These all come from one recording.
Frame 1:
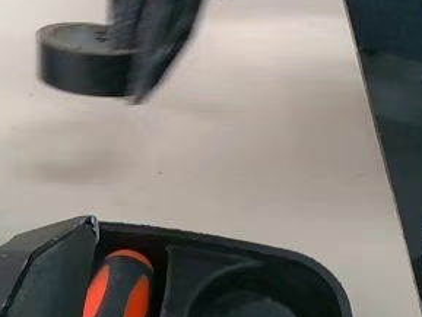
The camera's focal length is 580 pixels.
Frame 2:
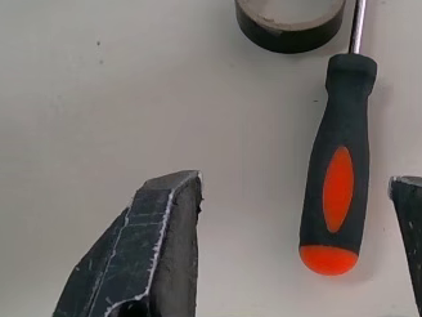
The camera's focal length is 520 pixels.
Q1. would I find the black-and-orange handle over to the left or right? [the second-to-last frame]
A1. Left

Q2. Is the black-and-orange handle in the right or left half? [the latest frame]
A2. Right

